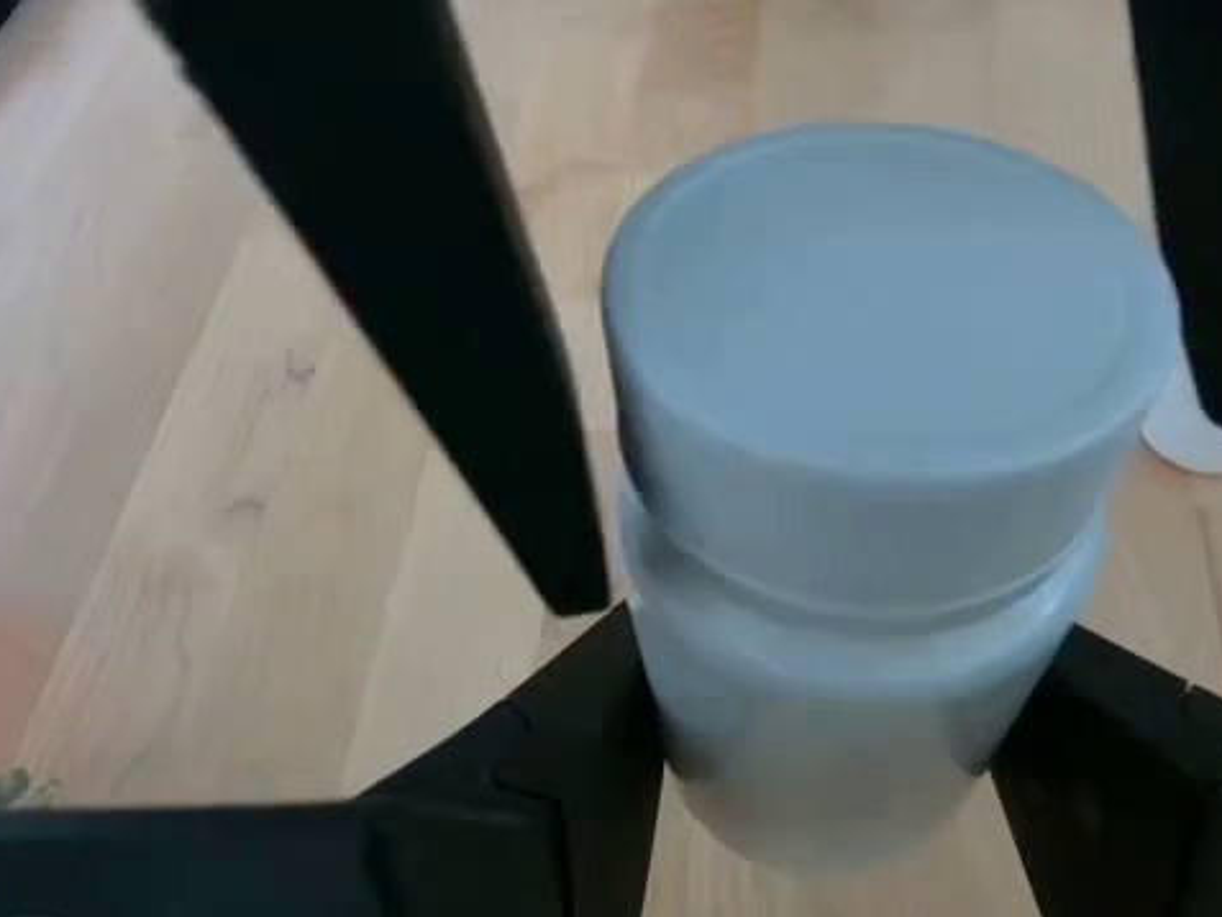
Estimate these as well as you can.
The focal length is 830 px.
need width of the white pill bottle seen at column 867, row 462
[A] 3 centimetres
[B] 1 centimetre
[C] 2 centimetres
A
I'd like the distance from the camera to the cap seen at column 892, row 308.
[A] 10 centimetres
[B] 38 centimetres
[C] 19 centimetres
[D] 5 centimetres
D
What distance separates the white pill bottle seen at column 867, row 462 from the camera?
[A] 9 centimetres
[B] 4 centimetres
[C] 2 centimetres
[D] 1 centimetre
B
